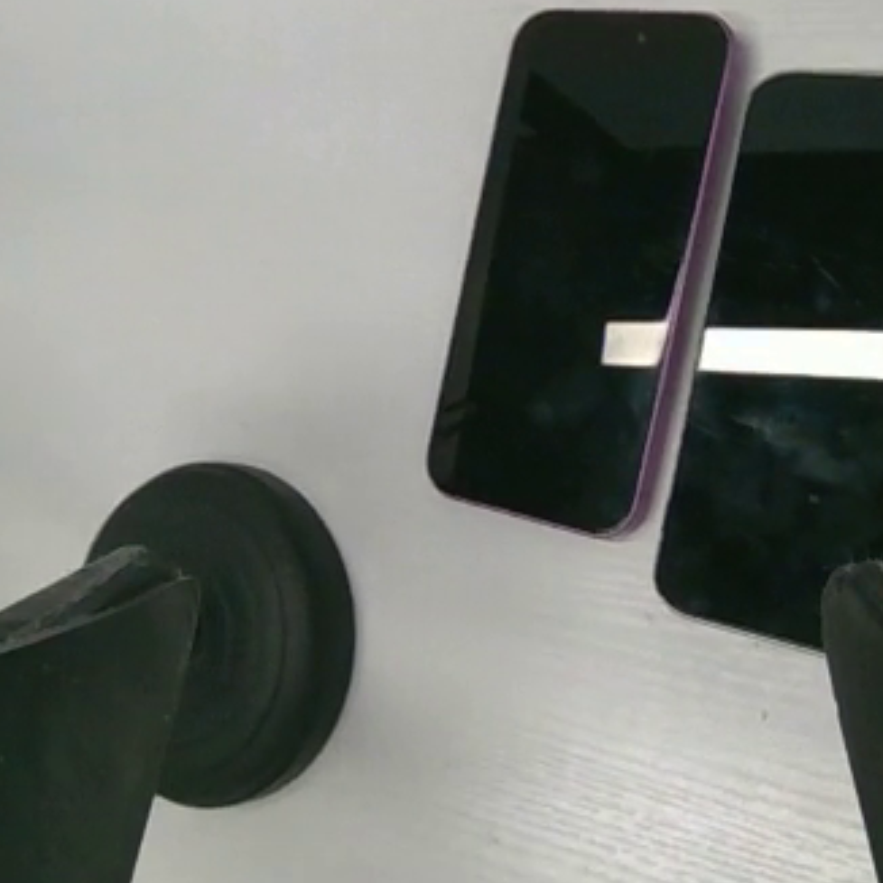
Q: Report the depth value at the phone seen at <543, 445>.
A: 51 cm B: 33 cm C: 78 cm D: 119 cm
A: B
Q: How far does the phone seen at <543, 445> extend at its longest?
A: 14 cm B: 31 cm
A: A
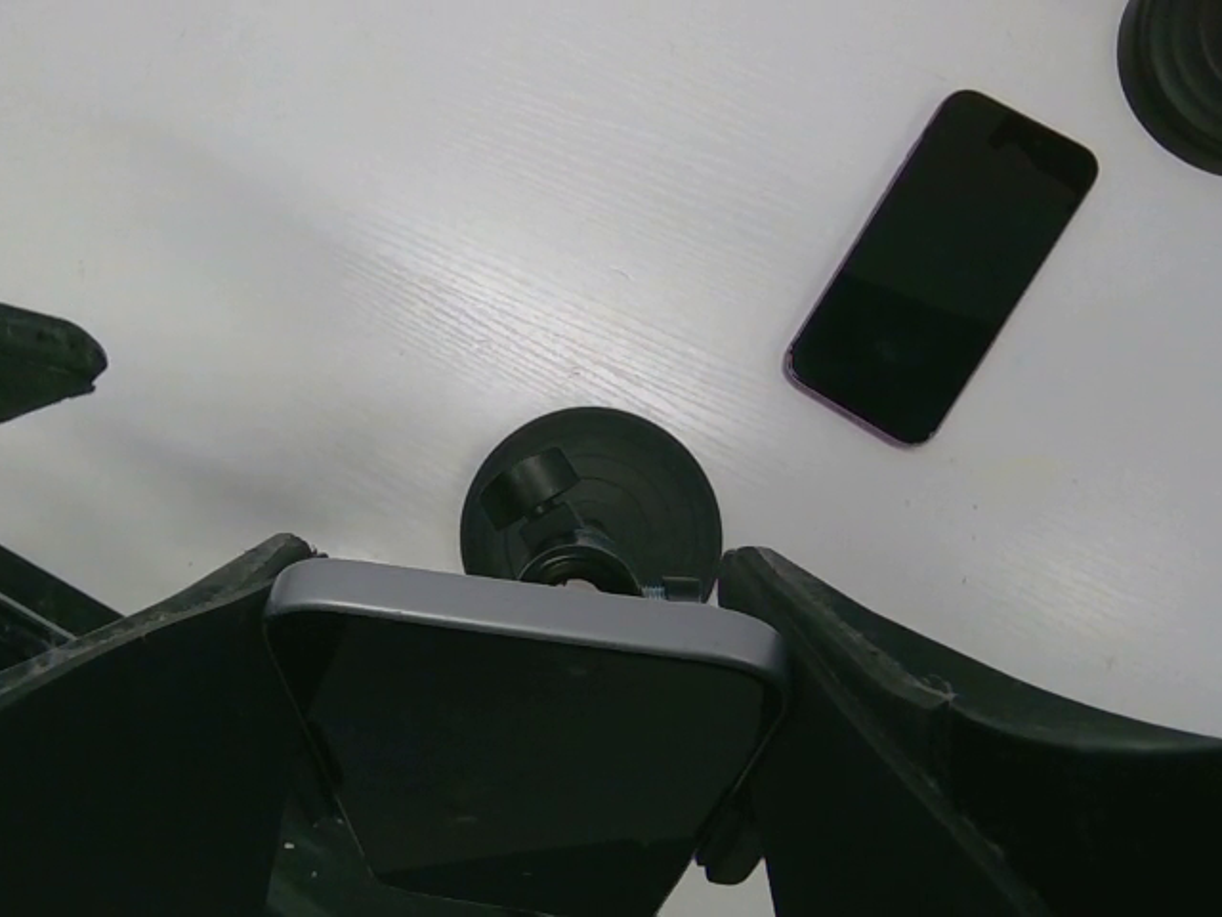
Q: Report the depth value at the phone seen at <995, 180>.
A: 77 cm B: 35 cm C: 52 cm D: 23 cm
A: B
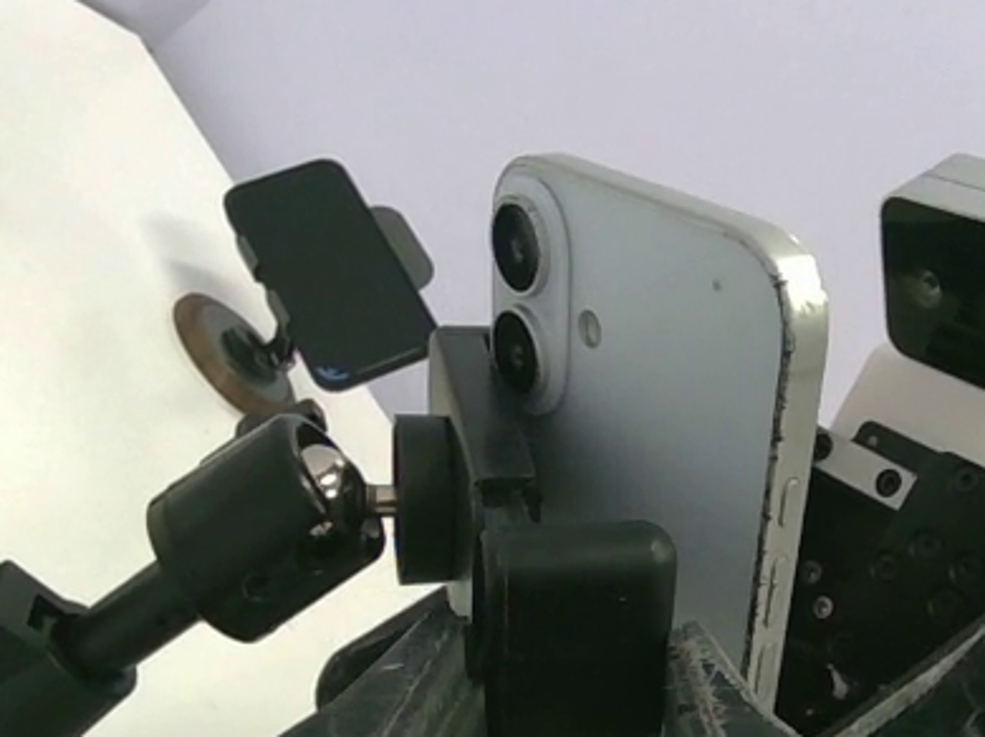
Q: Report the depth value at the black phone seen at <316, 248>.
A: 235 cm B: 459 cm C: 62 cm D: 120 cm
A: C
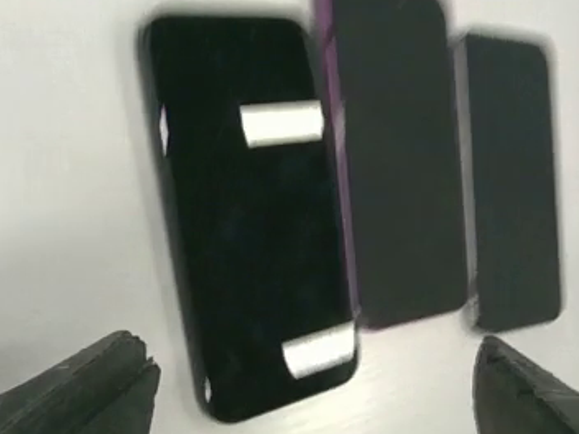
Q: Report the depth value at the dark phone seen at <232, 84>.
A: 16 cm B: 42 cm C: 26 cm
A: C
